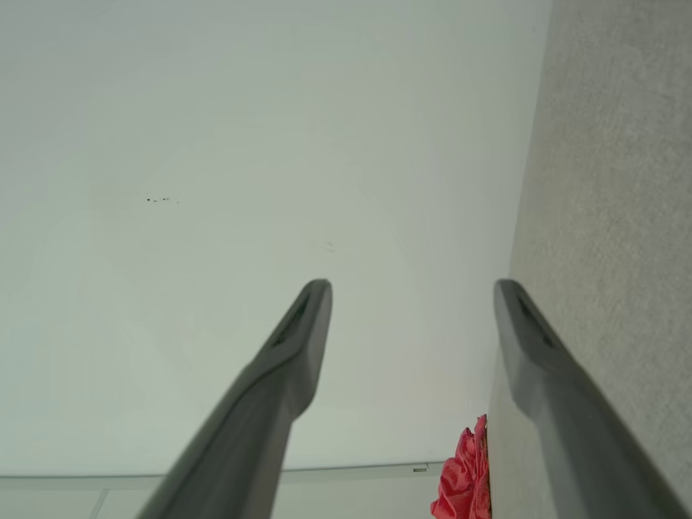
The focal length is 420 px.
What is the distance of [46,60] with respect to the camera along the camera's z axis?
58.2 centimetres

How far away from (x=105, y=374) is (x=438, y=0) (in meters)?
0.933

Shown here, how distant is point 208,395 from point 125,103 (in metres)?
0.602

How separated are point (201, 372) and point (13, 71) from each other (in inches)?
22.91

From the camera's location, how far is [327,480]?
3.349 feet

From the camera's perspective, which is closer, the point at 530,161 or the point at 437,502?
the point at 530,161

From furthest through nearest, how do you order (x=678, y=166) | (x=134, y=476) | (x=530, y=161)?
(x=134, y=476) > (x=530, y=161) > (x=678, y=166)

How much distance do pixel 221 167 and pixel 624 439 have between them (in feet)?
2.092

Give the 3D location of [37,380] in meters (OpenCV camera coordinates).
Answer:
(-0.660, 0.262, 0.963)

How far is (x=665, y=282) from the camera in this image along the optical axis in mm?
162

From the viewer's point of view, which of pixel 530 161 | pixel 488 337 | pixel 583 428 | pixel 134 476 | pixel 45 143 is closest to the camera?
pixel 583 428

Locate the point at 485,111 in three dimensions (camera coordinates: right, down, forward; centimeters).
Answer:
(18.5, -19.7, 52.9)

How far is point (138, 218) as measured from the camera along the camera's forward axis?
0.697 meters

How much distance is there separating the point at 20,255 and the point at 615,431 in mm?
917

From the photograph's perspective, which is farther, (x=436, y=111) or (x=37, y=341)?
(x=37, y=341)

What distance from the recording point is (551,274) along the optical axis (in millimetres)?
300

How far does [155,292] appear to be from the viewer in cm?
77.8

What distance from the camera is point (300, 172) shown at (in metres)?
0.620

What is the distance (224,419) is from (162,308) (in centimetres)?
79.0

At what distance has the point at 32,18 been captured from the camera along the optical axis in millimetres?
555

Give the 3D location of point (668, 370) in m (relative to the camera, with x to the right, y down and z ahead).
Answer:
(0.143, 0.050, 0.162)

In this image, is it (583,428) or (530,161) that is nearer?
(583,428)

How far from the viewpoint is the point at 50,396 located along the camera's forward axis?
991 mm
